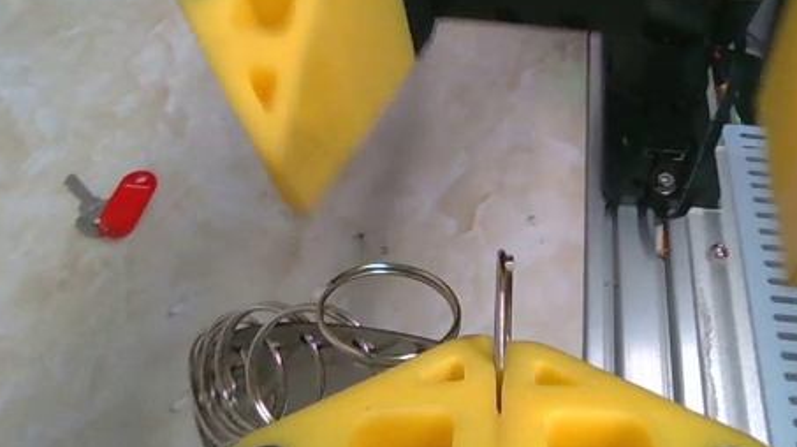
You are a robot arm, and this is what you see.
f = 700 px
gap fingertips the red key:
375 millimetres
